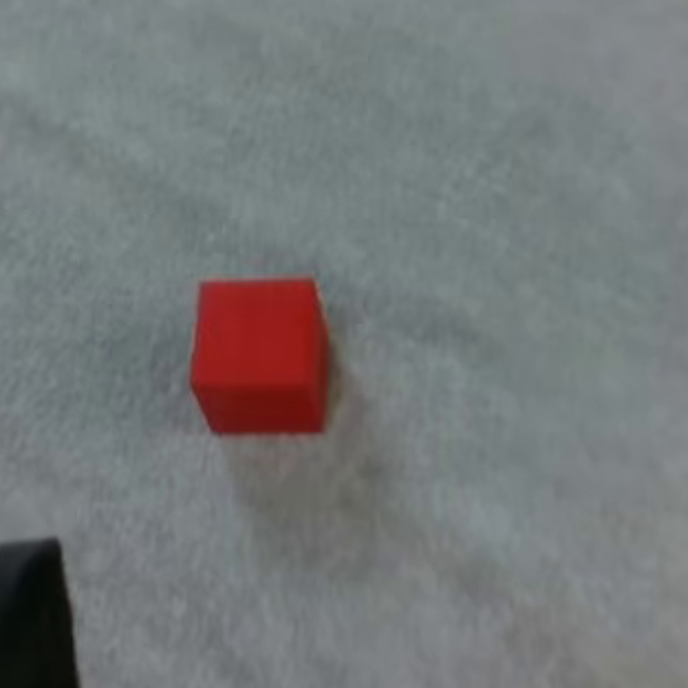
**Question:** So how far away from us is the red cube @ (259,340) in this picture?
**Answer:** 43.6 centimeters

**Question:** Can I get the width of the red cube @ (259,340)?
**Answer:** 4.5 centimeters

